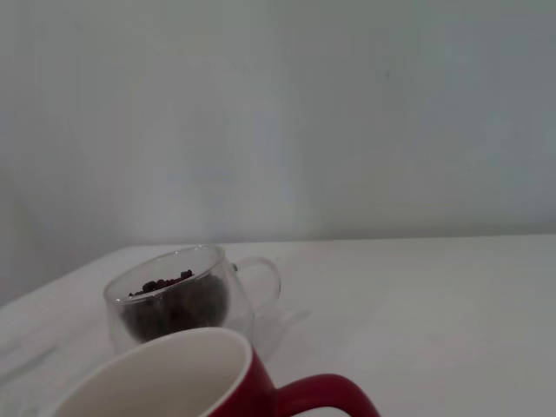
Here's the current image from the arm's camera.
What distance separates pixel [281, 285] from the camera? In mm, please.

507 millimeters

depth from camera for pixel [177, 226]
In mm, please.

698 millimeters

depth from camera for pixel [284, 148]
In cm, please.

57.0 centimeters

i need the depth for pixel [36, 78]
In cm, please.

69.0 centimeters

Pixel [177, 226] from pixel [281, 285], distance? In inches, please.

9.5 inches

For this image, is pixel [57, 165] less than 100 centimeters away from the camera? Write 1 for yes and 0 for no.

1

